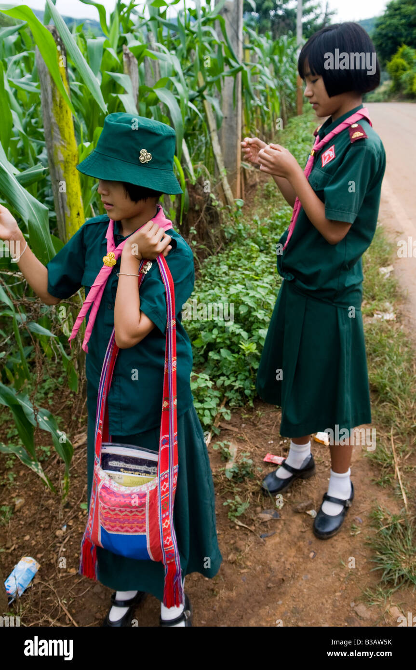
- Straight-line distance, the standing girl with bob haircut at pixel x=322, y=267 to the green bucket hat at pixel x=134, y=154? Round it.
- 0.6 metres.
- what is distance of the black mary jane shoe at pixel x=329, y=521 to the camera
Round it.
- 2.1 metres.
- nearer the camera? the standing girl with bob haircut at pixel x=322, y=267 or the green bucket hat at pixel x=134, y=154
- The green bucket hat.
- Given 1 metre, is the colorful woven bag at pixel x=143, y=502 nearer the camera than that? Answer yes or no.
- No.
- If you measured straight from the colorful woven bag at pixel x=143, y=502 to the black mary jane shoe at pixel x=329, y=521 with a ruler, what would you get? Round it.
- 0.8 metres.
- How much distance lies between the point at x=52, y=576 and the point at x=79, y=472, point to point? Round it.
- 0.4 metres.
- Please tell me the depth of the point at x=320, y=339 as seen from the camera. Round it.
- 1.9 metres.
